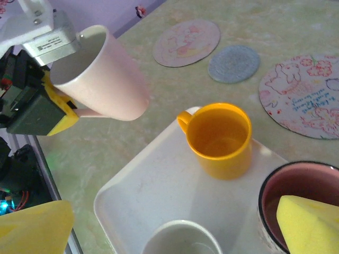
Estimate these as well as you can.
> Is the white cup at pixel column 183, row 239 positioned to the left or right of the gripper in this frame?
My answer: right.
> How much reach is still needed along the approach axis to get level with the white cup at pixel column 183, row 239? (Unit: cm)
Something like 11.0 centimetres.
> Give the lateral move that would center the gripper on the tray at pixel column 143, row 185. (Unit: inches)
2.0 inches left to line up with the tray at pixel column 143, row 185.
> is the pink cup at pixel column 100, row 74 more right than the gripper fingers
no
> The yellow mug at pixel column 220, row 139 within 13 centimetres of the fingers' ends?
no
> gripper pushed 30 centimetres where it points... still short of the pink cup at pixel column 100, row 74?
no
